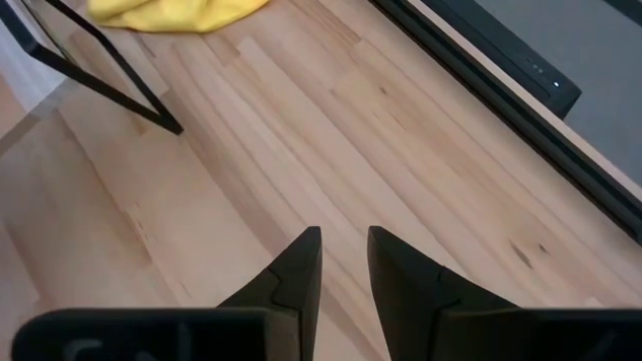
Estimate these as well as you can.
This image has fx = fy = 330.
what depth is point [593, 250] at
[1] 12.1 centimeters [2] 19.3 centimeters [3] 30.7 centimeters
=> 3
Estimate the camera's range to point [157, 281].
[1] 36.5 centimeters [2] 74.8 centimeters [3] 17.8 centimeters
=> 1
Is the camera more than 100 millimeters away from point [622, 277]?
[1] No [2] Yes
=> 2
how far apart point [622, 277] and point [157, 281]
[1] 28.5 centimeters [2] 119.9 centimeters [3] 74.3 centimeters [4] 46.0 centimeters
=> 4
